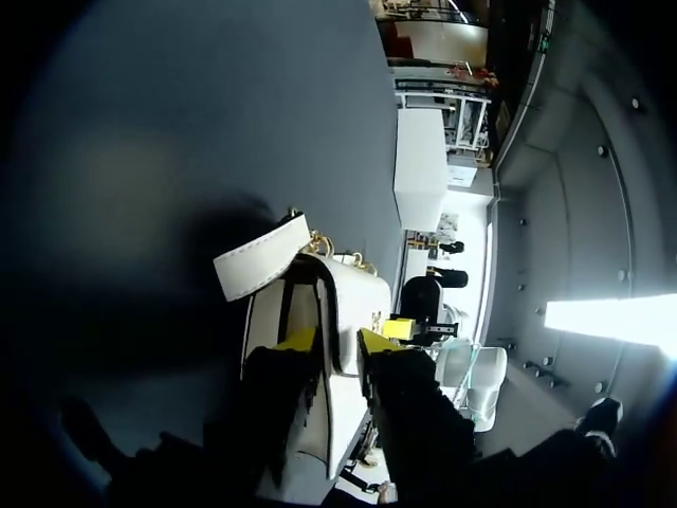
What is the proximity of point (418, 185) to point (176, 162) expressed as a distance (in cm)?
56.7

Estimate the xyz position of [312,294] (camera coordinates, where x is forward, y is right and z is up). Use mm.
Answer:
(119, -14, -23)

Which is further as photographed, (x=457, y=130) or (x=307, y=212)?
(x=457, y=130)

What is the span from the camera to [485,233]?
520.4cm

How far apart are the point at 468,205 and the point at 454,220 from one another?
0.636 m

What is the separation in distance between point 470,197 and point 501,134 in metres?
2.001

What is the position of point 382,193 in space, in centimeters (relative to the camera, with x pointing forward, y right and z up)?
(44.7, 9.2, 12.2)

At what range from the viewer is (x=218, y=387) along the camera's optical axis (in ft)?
0.316

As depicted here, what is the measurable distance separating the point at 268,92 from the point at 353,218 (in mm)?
198

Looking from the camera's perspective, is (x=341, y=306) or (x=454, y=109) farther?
(x=454, y=109)

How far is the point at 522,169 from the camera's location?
3.701 m

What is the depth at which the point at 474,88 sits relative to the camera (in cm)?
253.6

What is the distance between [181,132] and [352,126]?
223mm

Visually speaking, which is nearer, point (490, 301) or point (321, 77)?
point (321, 77)

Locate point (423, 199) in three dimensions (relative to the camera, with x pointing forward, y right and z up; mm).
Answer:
(568, 233, 143)

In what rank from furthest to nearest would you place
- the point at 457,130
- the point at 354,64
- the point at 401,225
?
the point at 457,130 → the point at 401,225 → the point at 354,64

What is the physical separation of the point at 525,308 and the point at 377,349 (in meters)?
5.897

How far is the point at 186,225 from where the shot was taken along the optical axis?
7.8 cm

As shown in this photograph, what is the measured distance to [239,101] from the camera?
0.088m

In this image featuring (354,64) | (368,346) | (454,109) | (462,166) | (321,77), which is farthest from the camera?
(462,166)

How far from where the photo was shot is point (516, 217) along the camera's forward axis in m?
4.426

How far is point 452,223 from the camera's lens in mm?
5435

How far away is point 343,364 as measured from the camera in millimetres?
110
